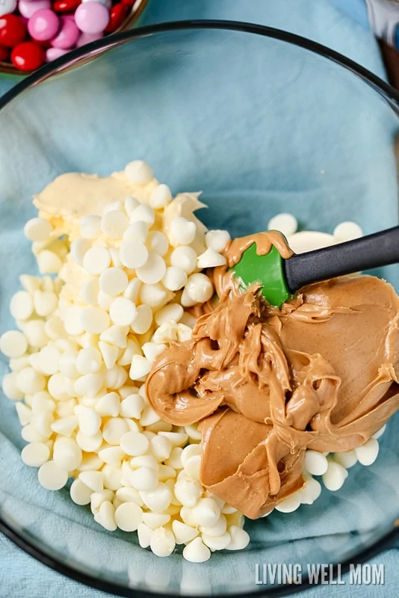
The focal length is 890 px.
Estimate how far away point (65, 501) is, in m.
0.38
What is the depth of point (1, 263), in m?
0.41
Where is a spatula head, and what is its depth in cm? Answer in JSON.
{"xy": [263, 274], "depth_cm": 35.9}
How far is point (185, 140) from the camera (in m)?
0.42
